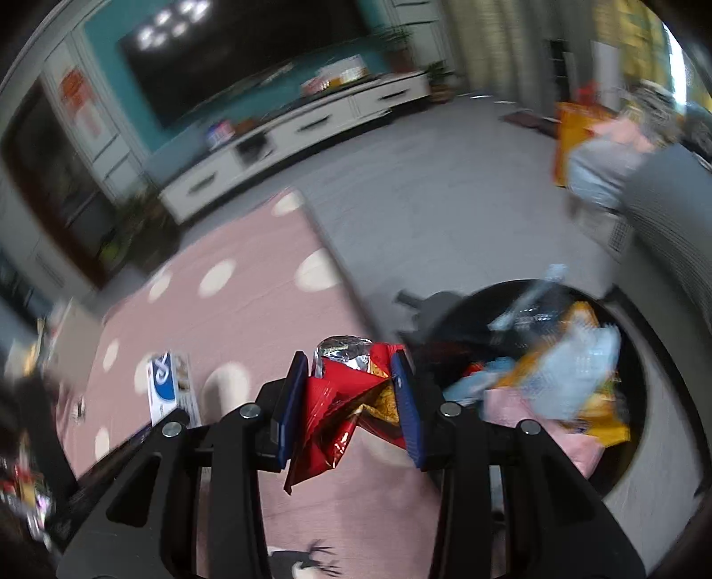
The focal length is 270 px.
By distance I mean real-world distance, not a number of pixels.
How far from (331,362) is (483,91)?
262.1cm

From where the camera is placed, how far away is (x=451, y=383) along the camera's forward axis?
1.007ft

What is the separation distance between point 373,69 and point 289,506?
237.0cm

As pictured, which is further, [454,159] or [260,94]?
[260,94]

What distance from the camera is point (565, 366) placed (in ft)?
0.502

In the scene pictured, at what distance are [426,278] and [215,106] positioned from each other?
71.90 inches

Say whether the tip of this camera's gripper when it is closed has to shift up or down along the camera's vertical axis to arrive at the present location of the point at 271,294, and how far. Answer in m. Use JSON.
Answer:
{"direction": "up", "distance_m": 0.030}

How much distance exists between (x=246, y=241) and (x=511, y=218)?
861 millimetres

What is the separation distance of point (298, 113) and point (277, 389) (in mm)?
1836

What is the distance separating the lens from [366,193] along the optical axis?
1.199 meters

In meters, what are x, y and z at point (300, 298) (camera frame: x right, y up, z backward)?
(-0.062, -0.010, -0.313)

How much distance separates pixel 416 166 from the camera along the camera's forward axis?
1.233 metres

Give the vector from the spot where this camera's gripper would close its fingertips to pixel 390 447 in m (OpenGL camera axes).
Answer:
(0.027, -0.085, -0.055)

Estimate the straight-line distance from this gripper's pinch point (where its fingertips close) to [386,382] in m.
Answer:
0.024

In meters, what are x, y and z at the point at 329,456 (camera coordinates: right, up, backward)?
(-0.009, -0.067, -0.095)

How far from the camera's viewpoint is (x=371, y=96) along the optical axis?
154.0cm

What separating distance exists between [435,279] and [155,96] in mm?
2106

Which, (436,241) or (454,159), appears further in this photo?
(454,159)

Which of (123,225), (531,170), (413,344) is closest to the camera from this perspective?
(413,344)

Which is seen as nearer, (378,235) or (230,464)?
(230,464)

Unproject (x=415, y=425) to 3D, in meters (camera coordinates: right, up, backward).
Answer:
(0.019, -0.041, -0.075)

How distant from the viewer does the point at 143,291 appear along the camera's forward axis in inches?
18.93

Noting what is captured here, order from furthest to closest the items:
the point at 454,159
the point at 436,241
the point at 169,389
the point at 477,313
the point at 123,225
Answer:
the point at 123,225 > the point at 454,159 > the point at 436,241 > the point at 477,313 > the point at 169,389

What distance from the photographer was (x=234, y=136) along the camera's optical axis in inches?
57.33

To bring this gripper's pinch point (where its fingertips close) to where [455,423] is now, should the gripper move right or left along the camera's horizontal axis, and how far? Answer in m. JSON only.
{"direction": "right", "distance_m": 0.028}

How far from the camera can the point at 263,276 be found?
359mm

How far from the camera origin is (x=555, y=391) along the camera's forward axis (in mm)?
161
